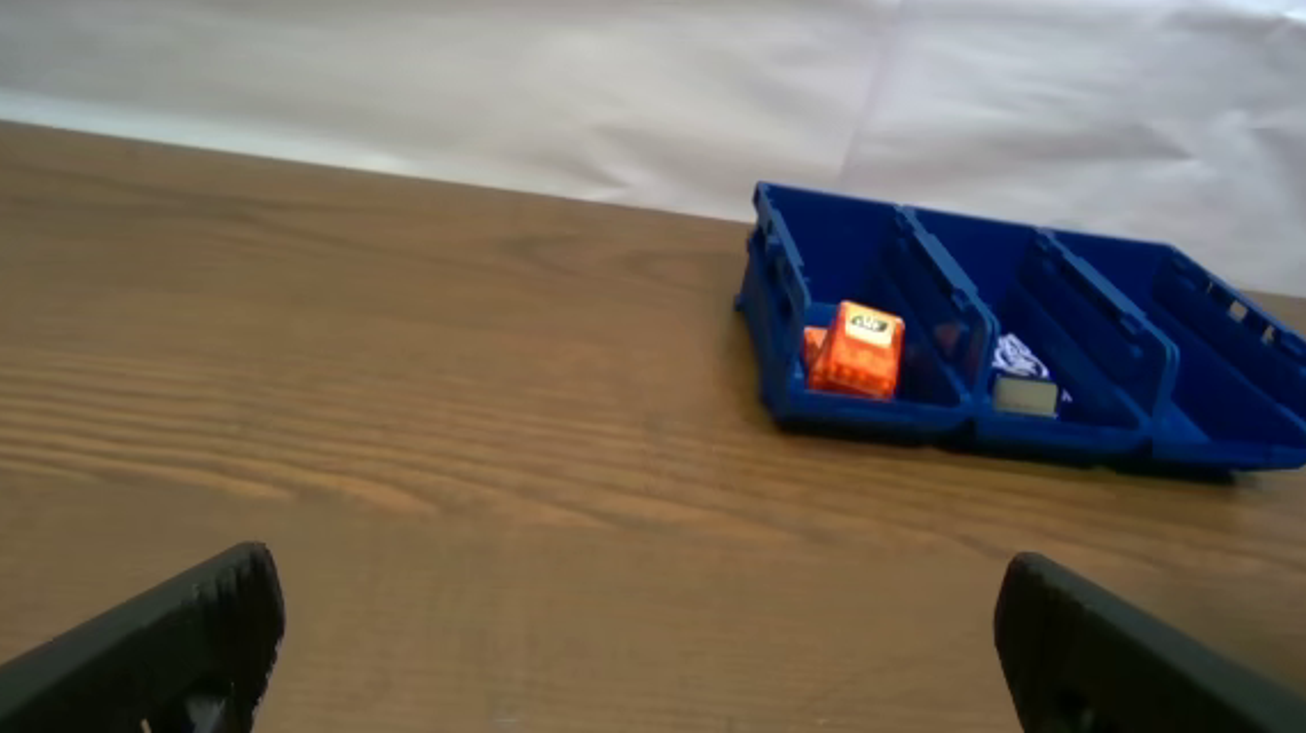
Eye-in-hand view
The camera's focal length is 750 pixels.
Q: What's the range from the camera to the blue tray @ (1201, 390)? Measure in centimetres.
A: 45.8 cm.
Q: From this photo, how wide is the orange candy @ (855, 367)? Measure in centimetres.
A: 4.0 cm.
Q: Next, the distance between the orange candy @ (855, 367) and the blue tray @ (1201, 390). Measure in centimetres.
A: 25.1 cm.
